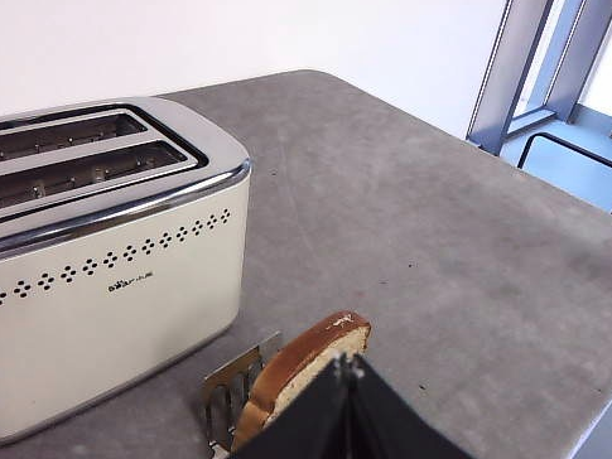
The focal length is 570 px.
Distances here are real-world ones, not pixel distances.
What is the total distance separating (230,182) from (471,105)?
147.1cm

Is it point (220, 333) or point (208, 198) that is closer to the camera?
point (208, 198)

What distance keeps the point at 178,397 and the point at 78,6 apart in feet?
1.85

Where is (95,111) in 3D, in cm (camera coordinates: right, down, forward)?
(-16.8, -9.4, 48.2)

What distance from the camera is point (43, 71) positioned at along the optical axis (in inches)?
31.56

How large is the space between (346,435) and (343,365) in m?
0.01

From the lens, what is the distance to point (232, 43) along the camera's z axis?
98.8 centimetres

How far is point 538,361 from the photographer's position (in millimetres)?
560

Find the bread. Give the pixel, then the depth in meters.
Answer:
[307,358], 0.339 meters

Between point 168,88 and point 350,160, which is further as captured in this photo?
point 168,88

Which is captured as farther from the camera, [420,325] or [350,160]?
[350,160]

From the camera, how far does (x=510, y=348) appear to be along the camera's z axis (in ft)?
1.87

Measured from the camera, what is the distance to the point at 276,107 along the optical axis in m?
0.98

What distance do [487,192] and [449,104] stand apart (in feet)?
2.76

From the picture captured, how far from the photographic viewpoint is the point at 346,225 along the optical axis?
2.370 ft

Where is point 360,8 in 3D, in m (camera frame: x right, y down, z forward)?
(0.108, -0.436, 1.153)

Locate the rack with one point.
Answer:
(232, 389)

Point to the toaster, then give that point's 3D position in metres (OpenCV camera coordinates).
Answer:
(87, 294), at (-0.140, 0.042, 0.379)

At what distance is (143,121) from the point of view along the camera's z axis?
0.47 meters

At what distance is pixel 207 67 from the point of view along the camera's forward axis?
38.45 inches
